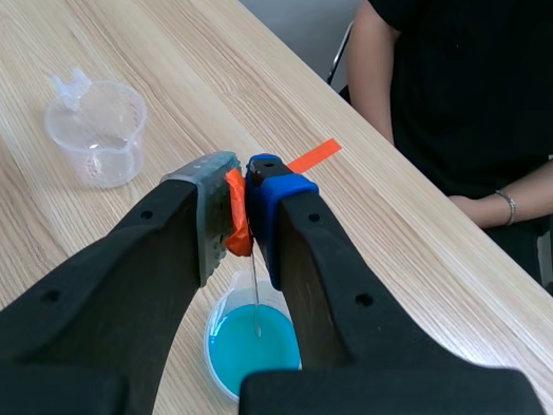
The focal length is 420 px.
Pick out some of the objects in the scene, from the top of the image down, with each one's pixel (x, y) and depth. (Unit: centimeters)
- clear plastic cup: [98, 126], 47.4 cm
- orange tape strip: [330, 147], 53.6 cm
- cup with blue liquid: [242, 338], 37.6 cm

